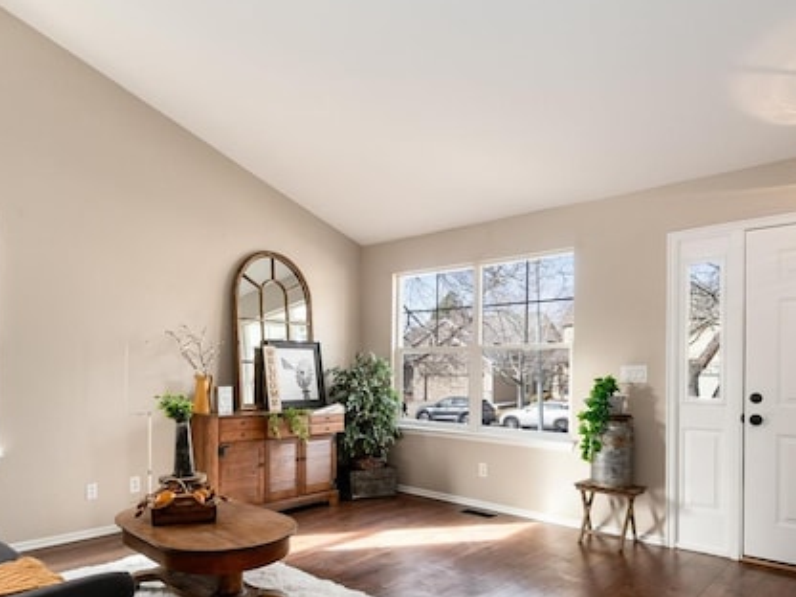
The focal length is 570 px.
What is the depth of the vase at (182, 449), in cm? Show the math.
Endpoints: (184, 420), (183, 478)
Actual size ≈ 32.0 cm
Size in the image = √((184 - 183)² + (478 - 420)²) = 58 px
Depth = focal length · actual size / size in the image = 570 · 32.0 / 58 = 314.5 cm
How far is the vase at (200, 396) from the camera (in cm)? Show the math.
Endpoints: (202, 373), (201, 414)
Actual size ≈ 31.8 cm
Size in the image = √((202 - 201)² + (414 - 373)²) = 41 px
Depth = focal length · actual size / size in the image = 570 · 31.8 / 41 = 442.1 cm
